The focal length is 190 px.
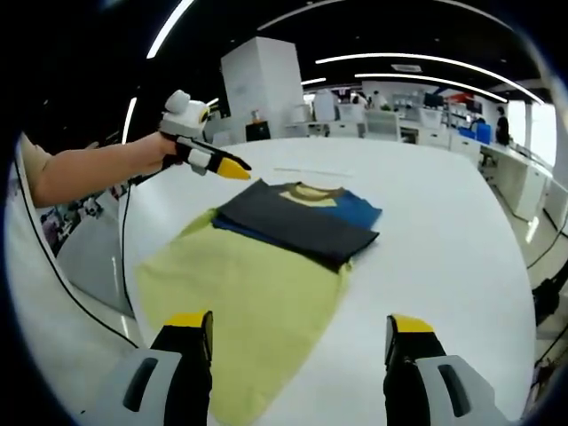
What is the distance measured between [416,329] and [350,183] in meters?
0.417

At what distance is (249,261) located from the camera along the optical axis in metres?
0.271

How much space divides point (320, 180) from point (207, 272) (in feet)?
1.176

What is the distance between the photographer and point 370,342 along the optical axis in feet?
0.476

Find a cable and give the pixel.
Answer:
(53, 266)

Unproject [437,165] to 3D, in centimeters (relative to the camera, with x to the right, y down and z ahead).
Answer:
(51.5, -21.7, 49.8)

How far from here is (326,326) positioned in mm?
170

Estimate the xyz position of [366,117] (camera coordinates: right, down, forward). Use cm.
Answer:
(88.0, -129.6, 184.9)

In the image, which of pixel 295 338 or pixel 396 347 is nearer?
pixel 396 347

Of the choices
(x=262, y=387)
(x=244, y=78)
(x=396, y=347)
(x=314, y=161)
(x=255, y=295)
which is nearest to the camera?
(x=396, y=347)

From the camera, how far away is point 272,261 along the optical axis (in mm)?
265

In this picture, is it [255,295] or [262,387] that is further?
[255,295]

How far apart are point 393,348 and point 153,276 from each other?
1.215 ft

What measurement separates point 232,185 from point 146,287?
42.3 cm

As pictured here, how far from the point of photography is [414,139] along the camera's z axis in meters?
1.782

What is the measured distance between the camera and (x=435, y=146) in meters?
1.546

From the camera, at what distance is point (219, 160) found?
26.8cm

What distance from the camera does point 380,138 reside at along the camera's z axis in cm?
189.5
